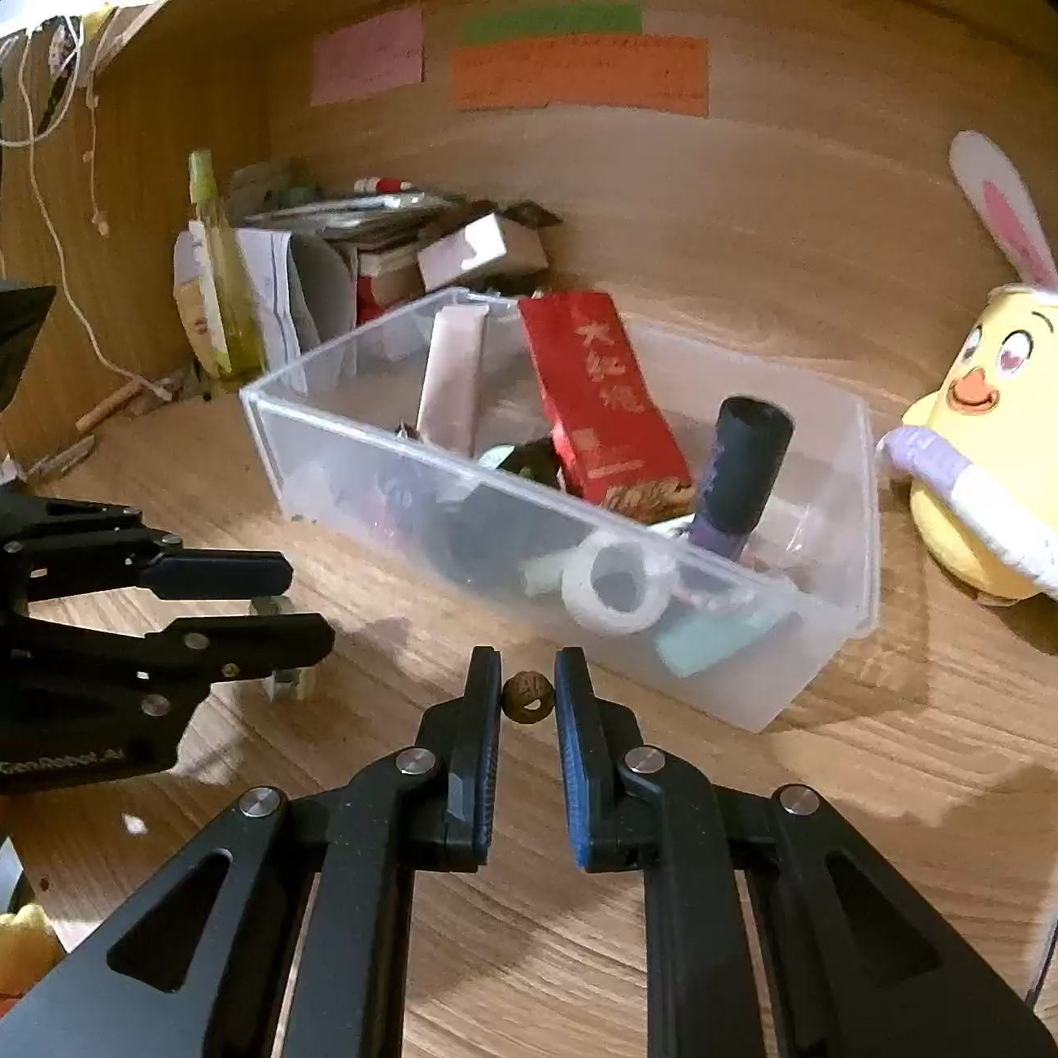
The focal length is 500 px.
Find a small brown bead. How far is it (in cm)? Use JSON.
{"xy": [528, 697], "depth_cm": 12.2}
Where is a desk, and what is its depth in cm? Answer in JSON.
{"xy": [897, 774], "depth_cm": 14.2}
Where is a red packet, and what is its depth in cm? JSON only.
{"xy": [600, 390], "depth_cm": 24.2}
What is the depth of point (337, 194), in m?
0.407
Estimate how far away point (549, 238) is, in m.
0.352
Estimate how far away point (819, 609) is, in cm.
11.5
